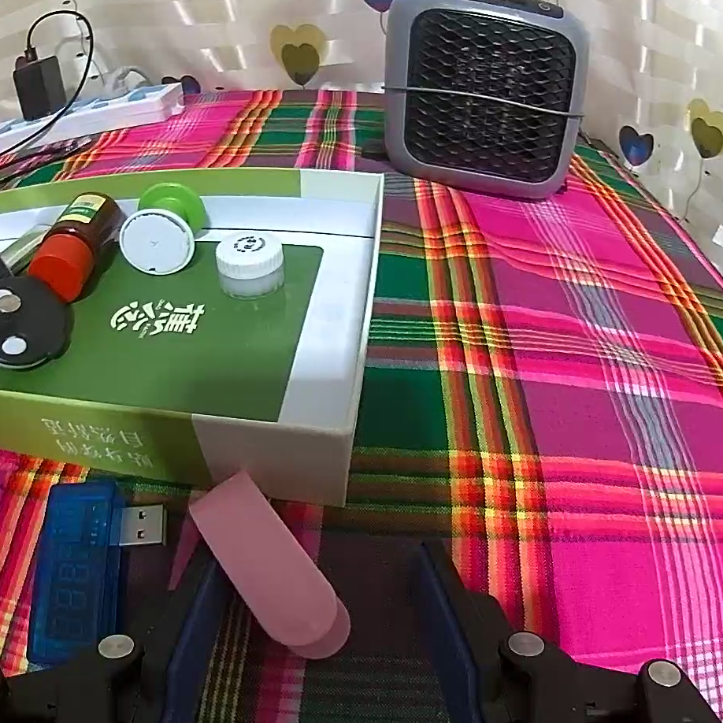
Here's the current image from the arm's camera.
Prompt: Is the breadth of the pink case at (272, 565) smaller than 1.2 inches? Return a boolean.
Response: true

